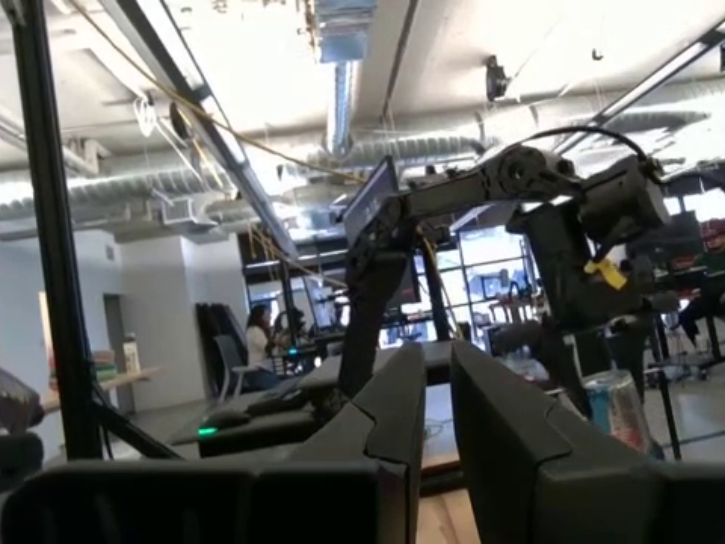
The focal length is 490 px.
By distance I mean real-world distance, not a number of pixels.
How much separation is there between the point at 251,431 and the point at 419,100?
371.3cm

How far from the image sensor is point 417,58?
3.66 metres

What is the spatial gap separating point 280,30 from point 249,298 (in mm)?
3013

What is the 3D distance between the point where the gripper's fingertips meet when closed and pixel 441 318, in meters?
1.55

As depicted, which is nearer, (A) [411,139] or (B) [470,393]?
(B) [470,393]

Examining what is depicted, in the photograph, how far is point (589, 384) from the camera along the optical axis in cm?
45.1

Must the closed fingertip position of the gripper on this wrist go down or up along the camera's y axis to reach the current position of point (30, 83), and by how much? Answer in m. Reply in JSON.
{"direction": "up", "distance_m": 0.286}

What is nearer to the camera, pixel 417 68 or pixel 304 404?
pixel 304 404

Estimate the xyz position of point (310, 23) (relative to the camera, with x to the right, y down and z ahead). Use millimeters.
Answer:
(-301, -1460, 2900)

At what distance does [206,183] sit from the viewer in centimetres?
453.0

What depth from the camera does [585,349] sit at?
46.9cm

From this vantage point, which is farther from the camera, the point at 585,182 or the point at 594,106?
the point at 594,106

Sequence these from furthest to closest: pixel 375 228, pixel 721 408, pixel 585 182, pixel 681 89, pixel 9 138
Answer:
1. pixel 681 89
2. pixel 9 138
3. pixel 721 408
4. pixel 375 228
5. pixel 585 182

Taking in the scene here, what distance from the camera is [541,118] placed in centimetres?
453.1

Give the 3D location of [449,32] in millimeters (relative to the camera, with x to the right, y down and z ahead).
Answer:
(614, -1683, 3400)

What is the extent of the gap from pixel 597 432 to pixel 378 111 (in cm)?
454.3

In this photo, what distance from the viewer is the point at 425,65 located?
12.410ft

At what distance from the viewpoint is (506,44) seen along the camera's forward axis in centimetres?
361.1

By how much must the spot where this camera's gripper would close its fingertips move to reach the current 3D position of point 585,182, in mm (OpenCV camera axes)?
(207, -110, 370)

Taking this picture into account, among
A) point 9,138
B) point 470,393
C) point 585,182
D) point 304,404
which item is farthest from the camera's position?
point 9,138

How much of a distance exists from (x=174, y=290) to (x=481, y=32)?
13.146 ft

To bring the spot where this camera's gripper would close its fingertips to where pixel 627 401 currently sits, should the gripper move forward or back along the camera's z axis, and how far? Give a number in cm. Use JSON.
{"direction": "forward", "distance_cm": 32.3}

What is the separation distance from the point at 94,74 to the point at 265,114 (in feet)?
3.91

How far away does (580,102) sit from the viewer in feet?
14.90

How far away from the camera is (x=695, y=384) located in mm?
3769

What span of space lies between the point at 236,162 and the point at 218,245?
5.444ft

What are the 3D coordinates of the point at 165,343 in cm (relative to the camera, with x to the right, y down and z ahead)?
(-210.3, 77.1, 539.0)
